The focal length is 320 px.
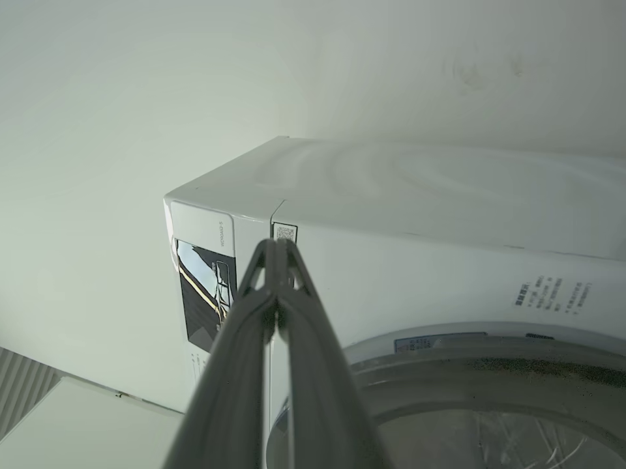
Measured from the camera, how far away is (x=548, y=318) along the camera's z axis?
0.924ft

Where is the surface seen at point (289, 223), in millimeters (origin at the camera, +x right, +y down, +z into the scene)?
(-22, -10, 299)

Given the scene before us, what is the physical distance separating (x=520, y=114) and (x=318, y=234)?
70.0 centimetres

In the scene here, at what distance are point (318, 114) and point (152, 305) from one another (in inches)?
40.87

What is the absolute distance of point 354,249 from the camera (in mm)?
289

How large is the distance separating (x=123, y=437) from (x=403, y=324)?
1849 mm

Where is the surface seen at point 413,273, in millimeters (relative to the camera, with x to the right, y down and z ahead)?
(83, 34, 288)

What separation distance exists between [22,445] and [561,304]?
7.228 feet

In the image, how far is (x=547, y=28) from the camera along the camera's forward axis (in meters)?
0.69

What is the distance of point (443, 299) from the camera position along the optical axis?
292 mm

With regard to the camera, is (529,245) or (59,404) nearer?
(529,245)

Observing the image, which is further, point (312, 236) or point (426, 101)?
point (426, 101)

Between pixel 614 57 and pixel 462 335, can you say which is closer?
pixel 462 335

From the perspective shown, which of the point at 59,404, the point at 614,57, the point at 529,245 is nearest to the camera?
the point at 529,245

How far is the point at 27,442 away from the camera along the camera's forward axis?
140.3 cm

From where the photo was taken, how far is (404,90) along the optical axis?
779 millimetres

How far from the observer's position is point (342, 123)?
84.1cm

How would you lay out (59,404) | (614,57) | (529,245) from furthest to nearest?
(59,404) → (614,57) → (529,245)

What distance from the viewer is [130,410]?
5.447ft

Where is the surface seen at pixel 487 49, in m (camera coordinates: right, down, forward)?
(0.366, -0.391, 0.719)

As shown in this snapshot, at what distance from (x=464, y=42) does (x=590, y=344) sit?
0.67 metres

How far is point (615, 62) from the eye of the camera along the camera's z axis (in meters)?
0.69

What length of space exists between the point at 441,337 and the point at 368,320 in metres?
0.07
